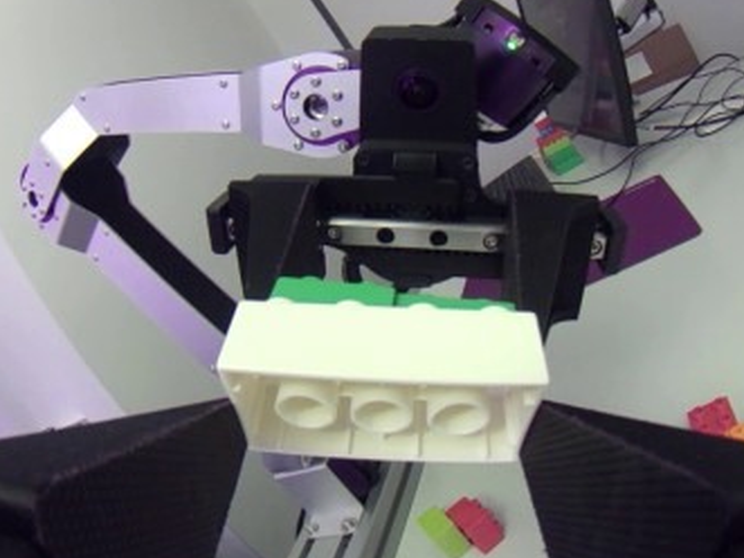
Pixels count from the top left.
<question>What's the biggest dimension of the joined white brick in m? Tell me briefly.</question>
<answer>Measured along its longest side, the joined white brick is about 0.065 m.</answer>
